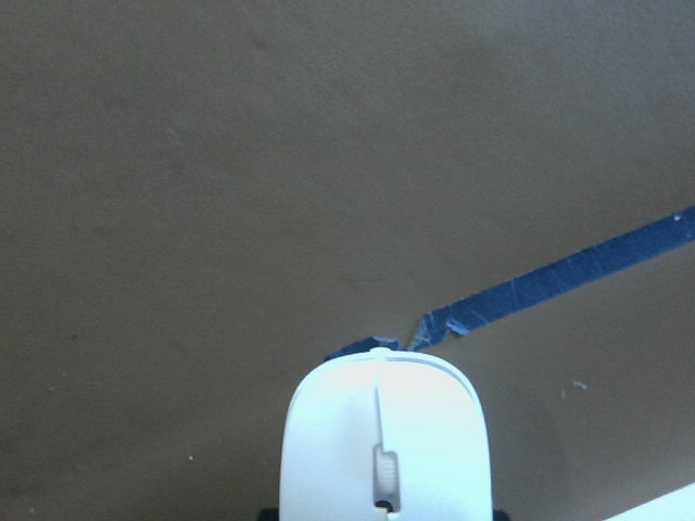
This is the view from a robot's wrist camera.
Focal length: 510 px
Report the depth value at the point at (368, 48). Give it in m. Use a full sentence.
Seen from the camera, the point at (368, 48) lies at a depth of 0.138 metres.
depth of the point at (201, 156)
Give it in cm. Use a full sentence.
Measured from the camera, the point at (201, 156) is 14.1 centimetres away.
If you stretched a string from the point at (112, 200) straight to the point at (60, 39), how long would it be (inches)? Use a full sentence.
The actual distance between the point at (112, 200) and the point at (60, 39) is close to 1.7 inches.
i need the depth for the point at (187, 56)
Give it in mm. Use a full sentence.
From the viewpoint of this photo, the point at (187, 56) is 137 millimetres away.
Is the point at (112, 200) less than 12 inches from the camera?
Yes.
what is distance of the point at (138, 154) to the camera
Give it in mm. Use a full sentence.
In this image, the depth of the point at (138, 154) is roughly 140 millimetres.
